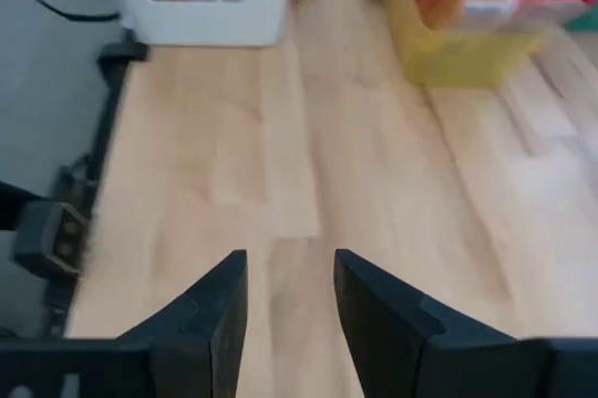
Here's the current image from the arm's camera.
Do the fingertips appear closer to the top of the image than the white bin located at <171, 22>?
No.
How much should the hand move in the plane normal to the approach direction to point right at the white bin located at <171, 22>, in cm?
Go 11.8 cm left and 10.5 cm up.
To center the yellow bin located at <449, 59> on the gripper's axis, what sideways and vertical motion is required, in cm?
Go 17.8 cm right and 6.3 cm up.
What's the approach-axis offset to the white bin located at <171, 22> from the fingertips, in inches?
Estimated 14.8 in.
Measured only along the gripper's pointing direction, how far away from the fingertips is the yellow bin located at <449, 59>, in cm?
Close to 29.1 cm.
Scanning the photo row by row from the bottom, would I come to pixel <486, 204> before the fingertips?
No.
